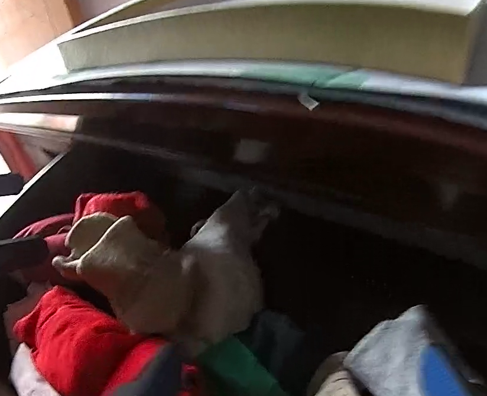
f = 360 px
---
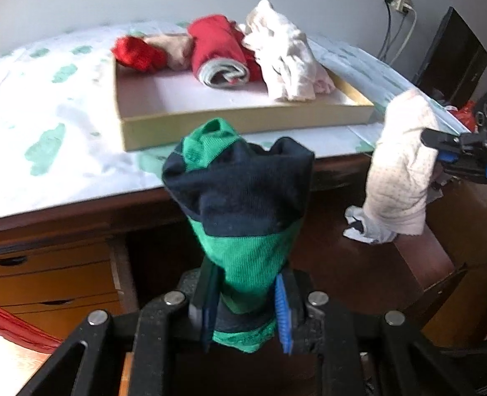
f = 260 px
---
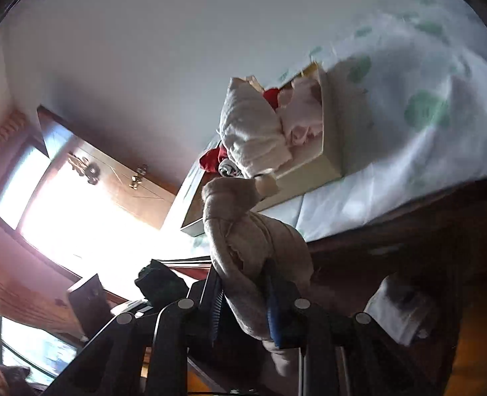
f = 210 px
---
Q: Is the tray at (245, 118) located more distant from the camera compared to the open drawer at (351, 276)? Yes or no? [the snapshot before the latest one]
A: No
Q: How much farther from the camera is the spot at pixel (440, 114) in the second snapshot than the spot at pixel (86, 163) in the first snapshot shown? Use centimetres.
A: 11.7
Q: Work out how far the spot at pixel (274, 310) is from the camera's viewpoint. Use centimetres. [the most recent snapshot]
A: 7.2
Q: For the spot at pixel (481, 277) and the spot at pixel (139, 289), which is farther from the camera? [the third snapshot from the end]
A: spot at pixel (481, 277)
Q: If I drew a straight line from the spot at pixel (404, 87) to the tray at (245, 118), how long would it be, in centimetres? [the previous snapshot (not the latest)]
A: 55.8
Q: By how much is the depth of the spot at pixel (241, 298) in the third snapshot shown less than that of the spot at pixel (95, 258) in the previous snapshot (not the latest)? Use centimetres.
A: 16.6
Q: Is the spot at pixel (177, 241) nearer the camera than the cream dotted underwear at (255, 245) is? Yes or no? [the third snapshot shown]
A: No
